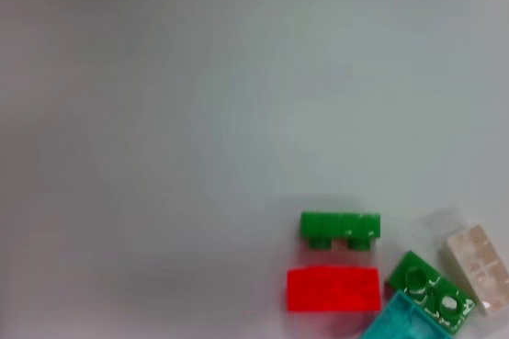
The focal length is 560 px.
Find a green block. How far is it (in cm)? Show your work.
Location: (340, 231)
Edge pixels: (299, 230), (379, 232)
Apparent span = √((379 - 299)² + (232 - 230)²) = 80 px
True span ≈ 3.1 cm
Distance = focal length · true span / apparent span = 560 · 3.1 / 80 = 21.7 cm
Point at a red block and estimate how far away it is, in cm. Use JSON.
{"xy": [333, 289], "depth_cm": 21.0}
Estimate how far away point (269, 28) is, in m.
0.263
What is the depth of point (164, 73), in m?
0.258
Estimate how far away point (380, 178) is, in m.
0.240
